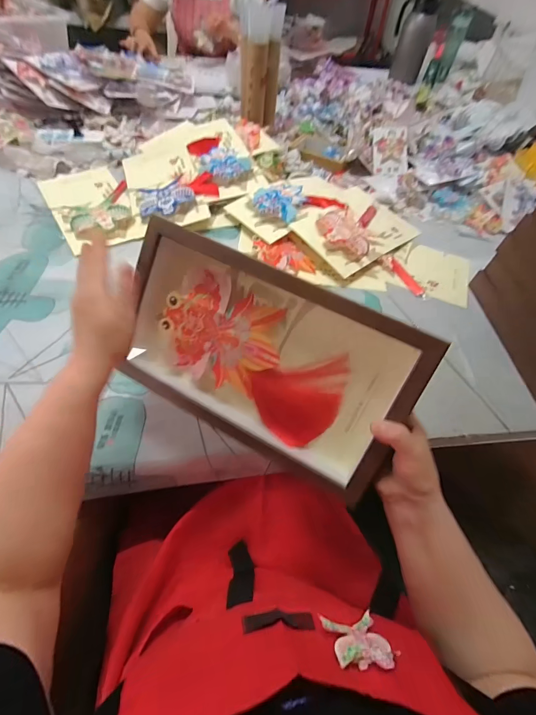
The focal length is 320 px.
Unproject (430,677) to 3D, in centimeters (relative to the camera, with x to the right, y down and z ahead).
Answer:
(12.1, 23.7, 23.8)

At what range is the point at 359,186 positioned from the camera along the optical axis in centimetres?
92.2

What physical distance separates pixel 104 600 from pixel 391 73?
2209mm

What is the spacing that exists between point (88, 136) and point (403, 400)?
1.119 metres

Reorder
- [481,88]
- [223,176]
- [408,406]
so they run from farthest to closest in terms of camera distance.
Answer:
[481,88], [223,176], [408,406]

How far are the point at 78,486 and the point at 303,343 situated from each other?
0.271m

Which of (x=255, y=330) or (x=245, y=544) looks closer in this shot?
(x=255, y=330)

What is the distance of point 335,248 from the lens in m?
0.680

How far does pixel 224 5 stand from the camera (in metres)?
1.430

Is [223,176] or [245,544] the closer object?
[245,544]

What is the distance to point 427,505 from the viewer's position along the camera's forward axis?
1.035 feet

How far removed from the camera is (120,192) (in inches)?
32.18

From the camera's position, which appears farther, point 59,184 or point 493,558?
point 493,558

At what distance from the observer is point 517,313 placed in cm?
60.8

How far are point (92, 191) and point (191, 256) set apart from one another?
619 millimetres

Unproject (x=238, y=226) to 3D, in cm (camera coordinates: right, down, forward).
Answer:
(-7.1, -31.3, 76.8)

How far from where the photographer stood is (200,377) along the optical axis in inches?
16.27

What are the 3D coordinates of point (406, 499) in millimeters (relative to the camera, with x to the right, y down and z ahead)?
(140, 143, 324)

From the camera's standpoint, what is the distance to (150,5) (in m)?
1.477

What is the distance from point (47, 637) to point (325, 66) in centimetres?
190.6

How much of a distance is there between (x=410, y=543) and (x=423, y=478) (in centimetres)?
7.3

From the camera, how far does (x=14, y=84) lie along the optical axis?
0.926 m

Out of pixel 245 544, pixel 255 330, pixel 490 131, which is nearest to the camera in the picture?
pixel 255 330
